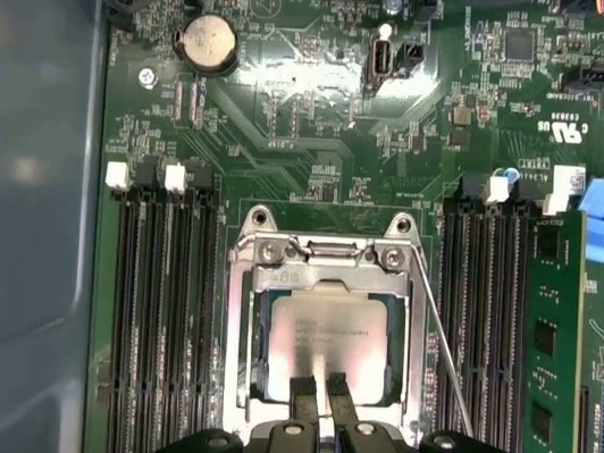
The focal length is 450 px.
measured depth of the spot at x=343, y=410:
134mm
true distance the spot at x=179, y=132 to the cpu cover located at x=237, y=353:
88mm
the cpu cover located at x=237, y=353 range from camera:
172mm
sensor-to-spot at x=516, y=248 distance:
173mm
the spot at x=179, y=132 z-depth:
173mm
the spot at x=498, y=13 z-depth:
178mm
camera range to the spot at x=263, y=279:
167mm
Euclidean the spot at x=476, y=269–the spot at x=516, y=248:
17mm
